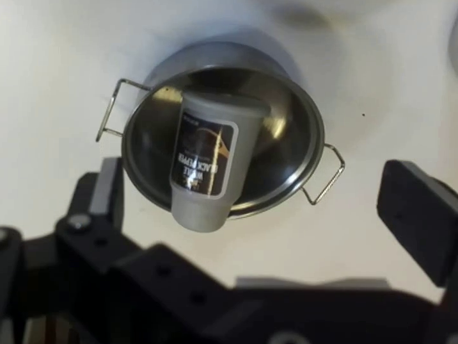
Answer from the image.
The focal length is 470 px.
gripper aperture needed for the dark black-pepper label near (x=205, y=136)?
It measures about 28 millimetres.
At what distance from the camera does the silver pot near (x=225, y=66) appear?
Maybe 213 millimetres.
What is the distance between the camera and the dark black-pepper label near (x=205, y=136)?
The depth is 223 millimetres.
